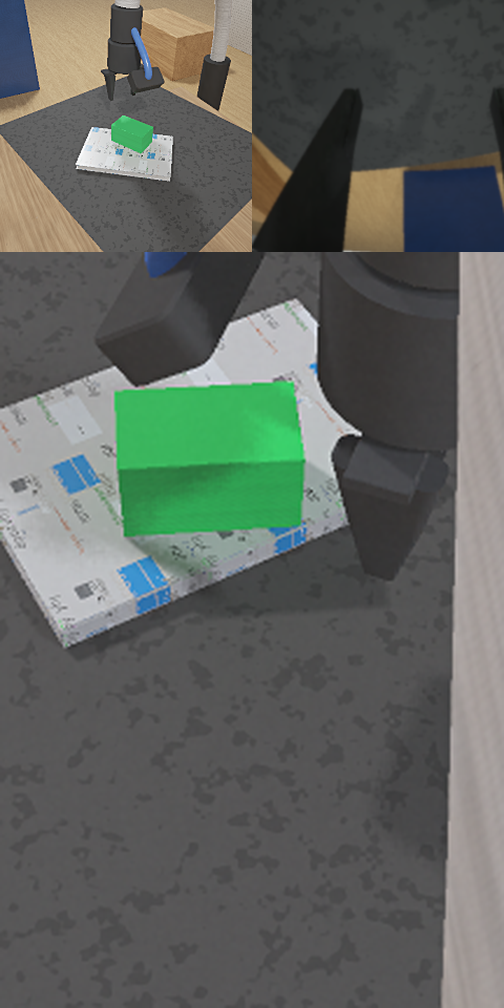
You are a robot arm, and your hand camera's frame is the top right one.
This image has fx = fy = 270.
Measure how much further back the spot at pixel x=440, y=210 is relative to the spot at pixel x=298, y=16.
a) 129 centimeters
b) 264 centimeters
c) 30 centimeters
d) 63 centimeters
a)

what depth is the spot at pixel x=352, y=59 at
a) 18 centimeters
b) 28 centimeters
a)

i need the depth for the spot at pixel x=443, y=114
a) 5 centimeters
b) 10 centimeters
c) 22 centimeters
c)

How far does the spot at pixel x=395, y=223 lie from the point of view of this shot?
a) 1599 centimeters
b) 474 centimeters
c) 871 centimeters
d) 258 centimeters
d)

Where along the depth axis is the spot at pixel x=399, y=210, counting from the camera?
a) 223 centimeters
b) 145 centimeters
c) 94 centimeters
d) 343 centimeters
a)

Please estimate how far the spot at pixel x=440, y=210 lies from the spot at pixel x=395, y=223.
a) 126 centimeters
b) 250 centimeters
a)

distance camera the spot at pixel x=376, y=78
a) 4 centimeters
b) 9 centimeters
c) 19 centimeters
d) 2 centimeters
c)

